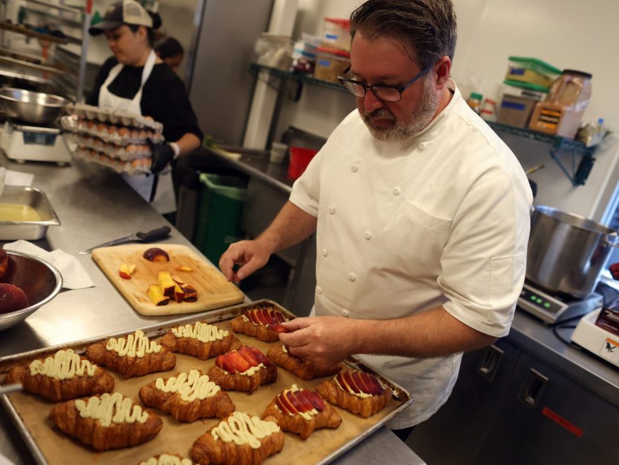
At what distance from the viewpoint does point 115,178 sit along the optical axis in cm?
276

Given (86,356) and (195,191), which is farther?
(195,191)

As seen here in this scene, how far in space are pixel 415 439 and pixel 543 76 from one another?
78.5 inches

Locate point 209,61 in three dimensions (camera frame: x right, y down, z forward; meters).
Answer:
(-0.84, -1.44, 4.10)

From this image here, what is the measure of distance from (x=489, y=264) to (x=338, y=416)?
55 cm

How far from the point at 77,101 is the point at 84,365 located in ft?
9.68

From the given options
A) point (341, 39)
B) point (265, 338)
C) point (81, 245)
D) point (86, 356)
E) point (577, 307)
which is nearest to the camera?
point (86, 356)

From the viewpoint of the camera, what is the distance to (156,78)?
116 inches

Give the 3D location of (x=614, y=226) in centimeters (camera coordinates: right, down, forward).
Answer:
(162, -3, 263)

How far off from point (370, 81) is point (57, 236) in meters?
1.33

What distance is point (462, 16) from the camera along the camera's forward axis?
3.23m

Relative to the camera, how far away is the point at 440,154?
1.45 meters

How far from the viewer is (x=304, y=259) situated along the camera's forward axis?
315 centimetres

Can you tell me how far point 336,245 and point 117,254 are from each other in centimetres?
81

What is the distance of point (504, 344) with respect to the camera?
217 cm

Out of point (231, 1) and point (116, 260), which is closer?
point (116, 260)

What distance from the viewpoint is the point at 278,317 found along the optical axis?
1571mm

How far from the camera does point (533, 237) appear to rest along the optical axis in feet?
7.45

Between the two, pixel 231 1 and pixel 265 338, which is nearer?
pixel 265 338

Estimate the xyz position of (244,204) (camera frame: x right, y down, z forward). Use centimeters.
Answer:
(-51, -22, 382)

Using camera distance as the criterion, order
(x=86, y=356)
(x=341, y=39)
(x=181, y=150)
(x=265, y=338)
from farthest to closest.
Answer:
1. (x=341, y=39)
2. (x=181, y=150)
3. (x=265, y=338)
4. (x=86, y=356)

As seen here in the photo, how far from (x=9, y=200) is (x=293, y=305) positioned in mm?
1848

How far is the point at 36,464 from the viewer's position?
91cm
